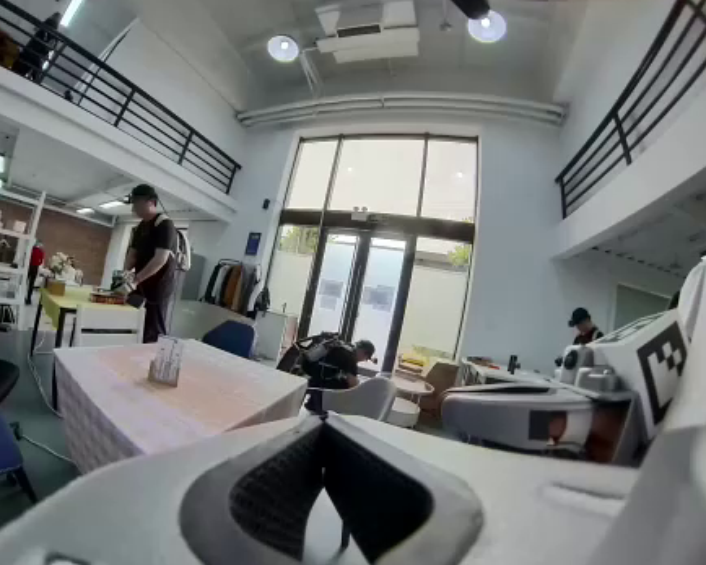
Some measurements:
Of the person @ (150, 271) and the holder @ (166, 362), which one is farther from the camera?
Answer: The person.
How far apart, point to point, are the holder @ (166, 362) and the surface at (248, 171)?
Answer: 5.18 meters.
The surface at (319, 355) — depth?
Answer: 2.17 meters.
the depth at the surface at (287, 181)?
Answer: 4.66 meters.
